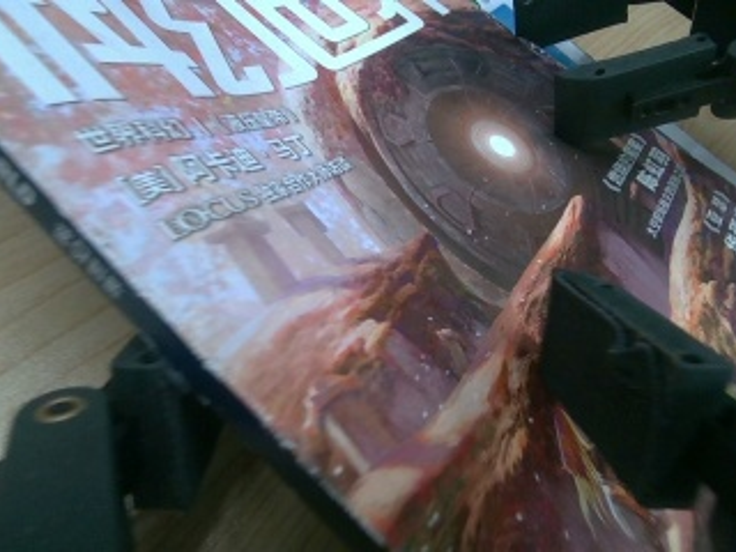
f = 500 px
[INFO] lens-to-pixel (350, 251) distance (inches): 3
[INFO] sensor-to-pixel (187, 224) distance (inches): 3
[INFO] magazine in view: Yep
